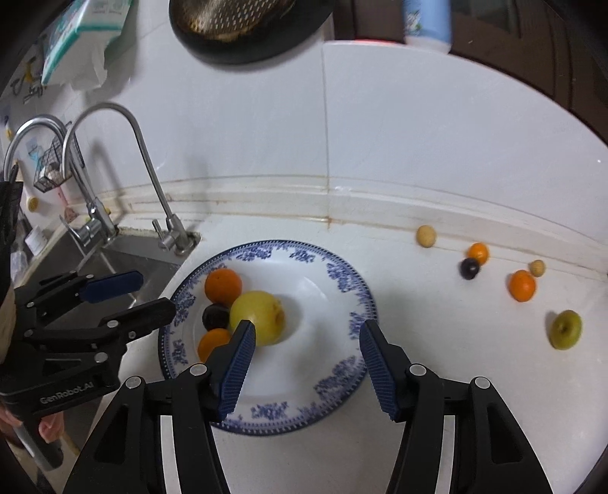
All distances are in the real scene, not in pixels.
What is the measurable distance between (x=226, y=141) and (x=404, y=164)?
0.247 m

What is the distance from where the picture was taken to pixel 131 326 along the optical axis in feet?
0.310

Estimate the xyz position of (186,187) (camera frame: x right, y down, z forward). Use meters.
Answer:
(-0.215, -0.130, 0.364)

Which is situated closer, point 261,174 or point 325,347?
point 325,347

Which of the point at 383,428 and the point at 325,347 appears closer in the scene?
the point at 383,428

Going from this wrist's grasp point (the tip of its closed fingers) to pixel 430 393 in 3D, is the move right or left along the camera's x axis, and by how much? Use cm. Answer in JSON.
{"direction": "right", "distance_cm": 3.9}

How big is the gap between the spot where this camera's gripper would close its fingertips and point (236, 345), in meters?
0.049

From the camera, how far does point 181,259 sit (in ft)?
1.057

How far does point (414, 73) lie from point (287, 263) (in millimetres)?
268

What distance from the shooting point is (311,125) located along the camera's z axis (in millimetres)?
256

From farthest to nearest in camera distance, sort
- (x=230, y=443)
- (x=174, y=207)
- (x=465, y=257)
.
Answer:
(x=174, y=207), (x=465, y=257), (x=230, y=443)

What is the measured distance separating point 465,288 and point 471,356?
8.8 cm

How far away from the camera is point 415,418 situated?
0.168 feet

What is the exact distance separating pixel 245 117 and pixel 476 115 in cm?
29.3

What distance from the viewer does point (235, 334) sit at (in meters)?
0.100

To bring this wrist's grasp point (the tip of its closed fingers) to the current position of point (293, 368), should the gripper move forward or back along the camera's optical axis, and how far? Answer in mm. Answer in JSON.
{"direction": "forward", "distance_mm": 53}

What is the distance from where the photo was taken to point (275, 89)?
22.8cm

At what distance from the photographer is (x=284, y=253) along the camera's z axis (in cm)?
27.6

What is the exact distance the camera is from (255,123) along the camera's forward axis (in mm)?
267

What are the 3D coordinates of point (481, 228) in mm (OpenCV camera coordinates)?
(250, -46, 267)

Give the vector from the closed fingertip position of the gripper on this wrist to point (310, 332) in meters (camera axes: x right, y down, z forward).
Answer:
(0.002, 0.029, 0.077)

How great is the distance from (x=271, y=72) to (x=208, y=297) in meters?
0.270

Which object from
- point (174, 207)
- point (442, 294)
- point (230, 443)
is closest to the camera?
point (230, 443)

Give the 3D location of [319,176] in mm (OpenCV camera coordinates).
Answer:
(16, -114, 305)

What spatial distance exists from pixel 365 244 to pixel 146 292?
0.311 m

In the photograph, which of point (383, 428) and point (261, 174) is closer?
point (383, 428)

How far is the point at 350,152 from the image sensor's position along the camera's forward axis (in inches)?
10.62
